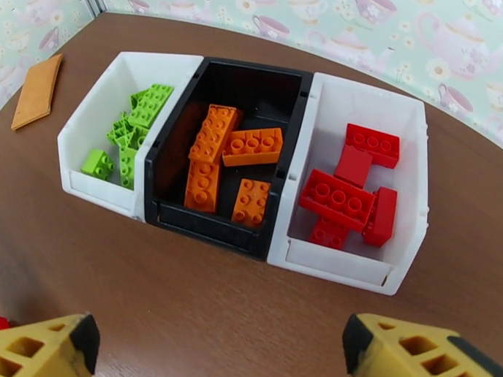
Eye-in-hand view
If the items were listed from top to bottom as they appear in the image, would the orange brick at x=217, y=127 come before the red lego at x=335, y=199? yes
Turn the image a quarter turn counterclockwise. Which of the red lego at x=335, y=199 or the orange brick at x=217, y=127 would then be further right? the red lego
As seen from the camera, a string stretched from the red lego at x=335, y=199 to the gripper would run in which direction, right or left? left
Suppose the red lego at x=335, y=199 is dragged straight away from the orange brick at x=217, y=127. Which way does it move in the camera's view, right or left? right
